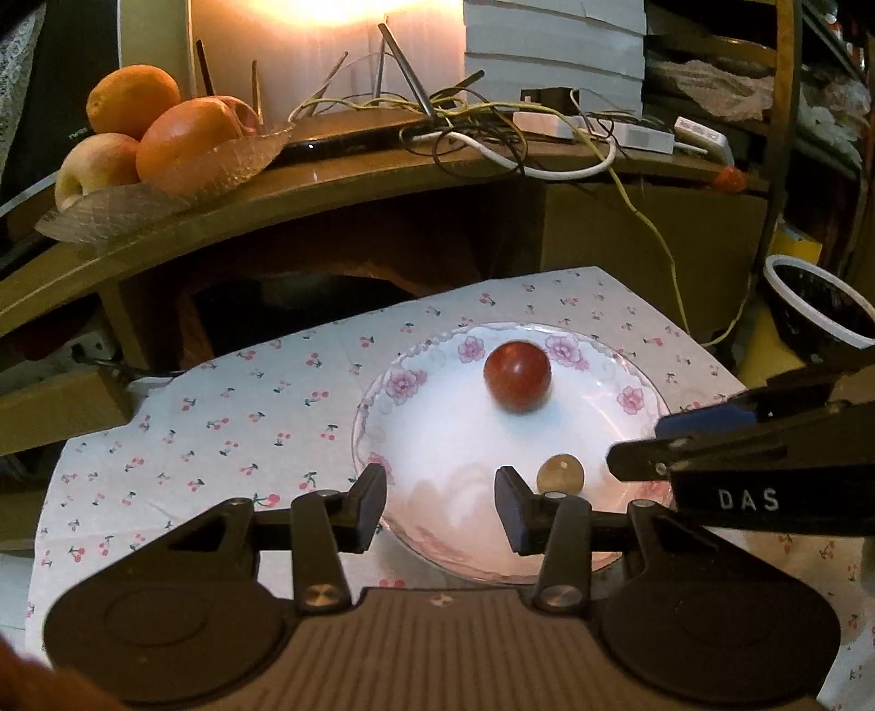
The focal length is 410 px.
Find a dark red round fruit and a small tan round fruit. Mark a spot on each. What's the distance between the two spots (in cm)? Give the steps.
Dark red round fruit: at (517, 382), depth ~ 23.7 cm
Small tan round fruit: at (559, 475), depth ~ 18.8 cm
Offset in the image plane ~ 4.6 cm
Depth offset = 23.7 - 18.8 = 4.9 cm
Distance = sqrt(offset in the image plane**2 + depth offset**2) = sqrt(4.6**2 + 4.9**2) = 6.7 cm
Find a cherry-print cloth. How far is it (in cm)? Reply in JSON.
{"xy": [219, 405], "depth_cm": 28.3}
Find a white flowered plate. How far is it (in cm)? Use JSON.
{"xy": [646, 400], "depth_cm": 22.8}
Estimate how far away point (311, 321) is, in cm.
41.5
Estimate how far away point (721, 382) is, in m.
0.273
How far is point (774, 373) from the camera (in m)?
0.476
